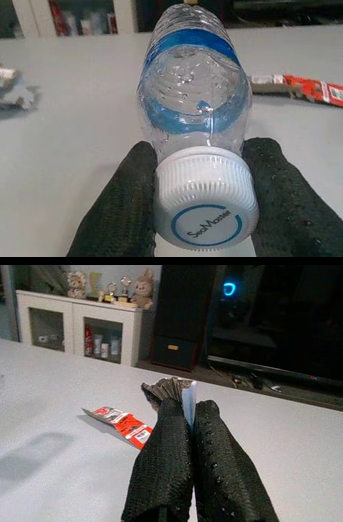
- Give the 3D distance separating pixel column 124, row 1 and the white cap at column 207, row 207.
- 42 in
- Find the real distance, not the image one, between pixel column 227, row 157 and pixel column 27, row 220.
- 6 in
- which is nearer, the white cap at column 207, row 207 or pixel column 17, row 234
- The white cap at column 207, row 207
- Estimate, in the real 3D scene, the distance from pixel column 175, row 33 to pixel column 158, row 190.
- 3 in
- Tell me how far into the scene pixel column 175, row 33 sits, measured from the camera.
- 5 in
- Please identify which of pixel column 158, row 190 and pixel column 124, row 1 is nearest the camera.
- Pixel column 158, row 190
- What's the z-distance of pixel column 227, row 157 from the camera?
- 3 in
- Depth order question: does pixel column 27, row 220 come after pixel column 182, row 52 going away from the camera? True or false?
- True
